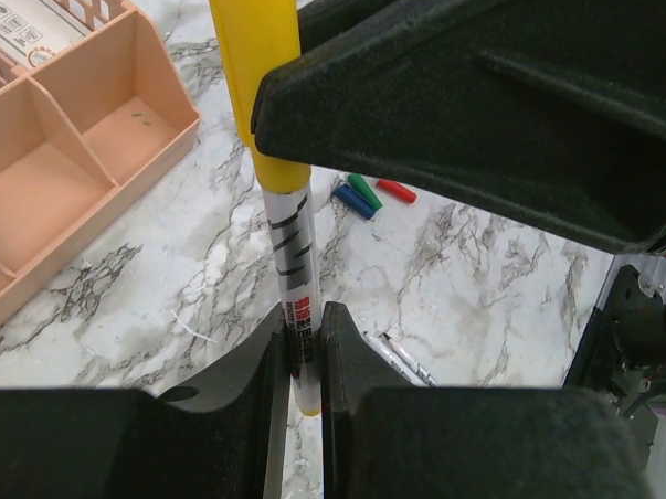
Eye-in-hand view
Estimate depth: the point at (272, 166). Roughly is fine. 77 mm
Please tell me whether the point at (168, 271) or the point at (497, 27) is farther from the camera. the point at (168, 271)
how far the point at (627, 105) from the point at (653, 36)
Roughly is fine. 10 mm
Give the depth of the point at (627, 105) relative to the camera. Roughly is fine. 68 mm
Of the two, the point at (42, 155) and the point at (318, 4), which one is farther back? the point at (42, 155)
How far does the camera sit from the point at (653, 36)? Roughly is fine. 63 mm
For the log: distance between the point at (42, 155) and the point at (318, 4)? Roughly is fine. 279 mm
